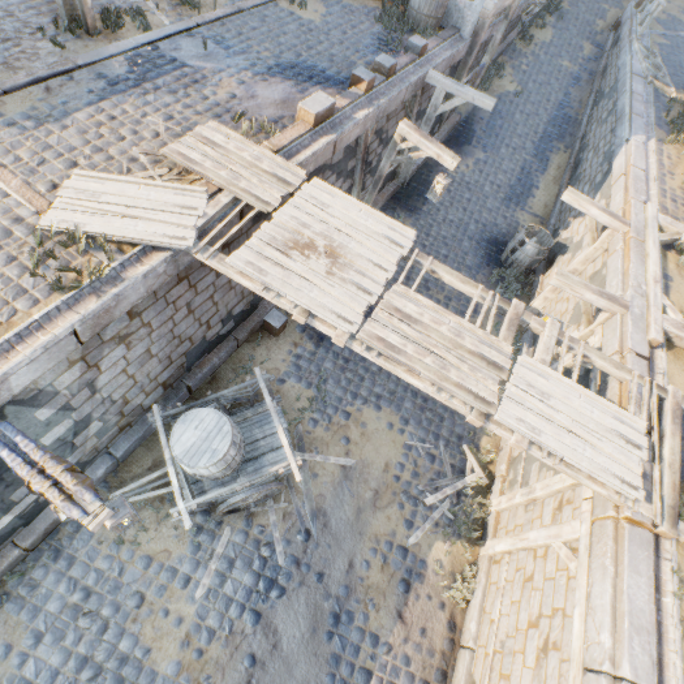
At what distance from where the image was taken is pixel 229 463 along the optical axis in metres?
6.23

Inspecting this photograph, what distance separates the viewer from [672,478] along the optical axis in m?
5.68

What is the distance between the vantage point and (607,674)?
14.7 ft

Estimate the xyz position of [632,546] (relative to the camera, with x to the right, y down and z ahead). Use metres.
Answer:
(3.52, 2.49, 5.09)

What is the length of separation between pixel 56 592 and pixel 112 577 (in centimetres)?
78

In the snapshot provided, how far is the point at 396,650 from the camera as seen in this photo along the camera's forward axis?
6.80 metres

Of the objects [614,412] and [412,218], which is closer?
[614,412]

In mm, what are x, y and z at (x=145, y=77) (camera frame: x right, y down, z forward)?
(-3735, -4986, 7968)

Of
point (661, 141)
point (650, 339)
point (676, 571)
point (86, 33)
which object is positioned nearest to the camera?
point (676, 571)

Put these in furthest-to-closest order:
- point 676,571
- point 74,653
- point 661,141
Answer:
point 661,141
point 74,653
point 676,571

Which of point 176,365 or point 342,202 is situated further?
point 176,365

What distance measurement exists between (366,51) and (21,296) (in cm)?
977

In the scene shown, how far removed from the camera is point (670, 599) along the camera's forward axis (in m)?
4.93

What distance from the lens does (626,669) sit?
4.32 meters

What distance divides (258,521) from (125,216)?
5.45 meters

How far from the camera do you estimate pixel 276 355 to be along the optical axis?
924 centimetres

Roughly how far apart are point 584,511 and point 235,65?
1037 cm

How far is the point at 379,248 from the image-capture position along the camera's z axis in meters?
6.58

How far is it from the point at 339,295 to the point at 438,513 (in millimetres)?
5052

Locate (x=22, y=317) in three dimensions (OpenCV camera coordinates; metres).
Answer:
(-3.85, -0.29, 4.91)

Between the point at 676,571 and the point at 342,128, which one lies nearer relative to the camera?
the point at 676,571

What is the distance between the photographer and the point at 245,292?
8.55 meters

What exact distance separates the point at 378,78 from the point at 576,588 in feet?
33.8
